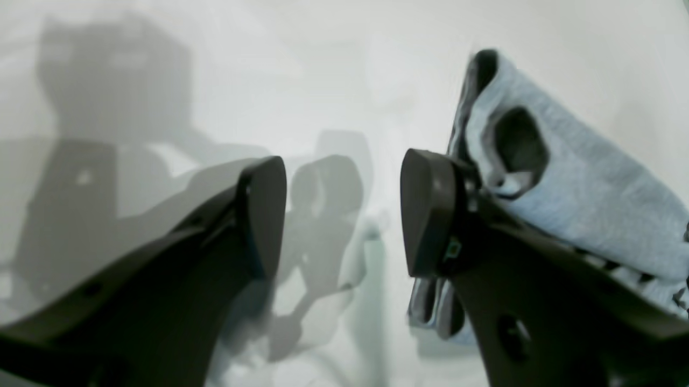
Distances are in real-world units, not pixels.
1. distance from the spot at pixel <400, 152> to the spot at pixel <644, 57>? Answer in a sentence.
As the crow flies, the spot at pixel <400, 152> to the spot at pixel <644, 57> is 33.8 cm.
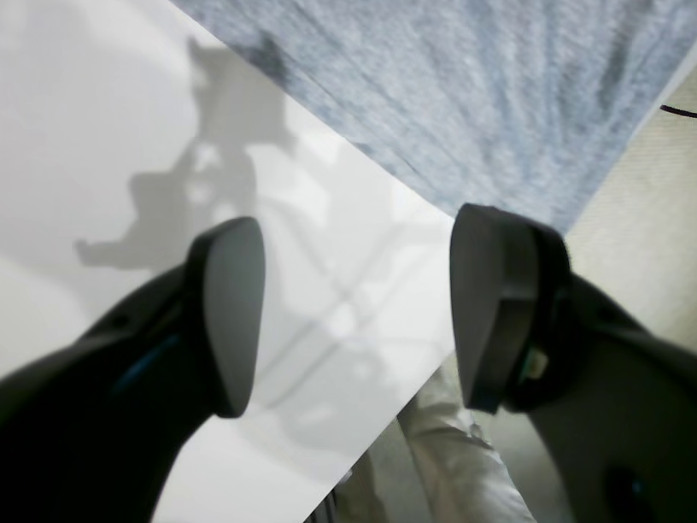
2. distance from the spot at pixel <662, 7> to the t-shirt at <496, 76>? Answer in a sentence.
As the crow flies, the spot at pixel <662, 7> to the t-shirt at <496, 76> is 9.5 cm.
